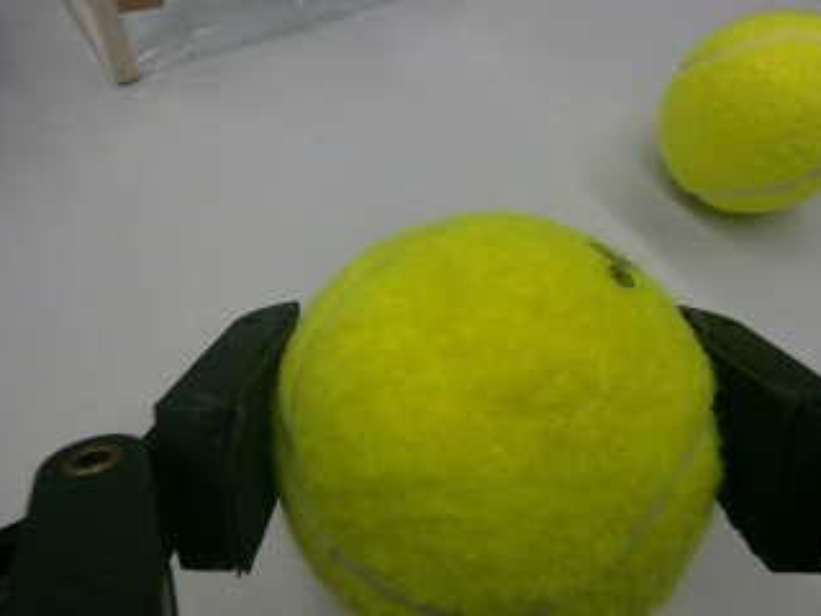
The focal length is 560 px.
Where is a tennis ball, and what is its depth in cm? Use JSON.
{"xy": [499, 445], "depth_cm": 6.5}
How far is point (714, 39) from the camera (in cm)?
18.5
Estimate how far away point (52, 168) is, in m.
0.213
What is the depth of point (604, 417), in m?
0.066
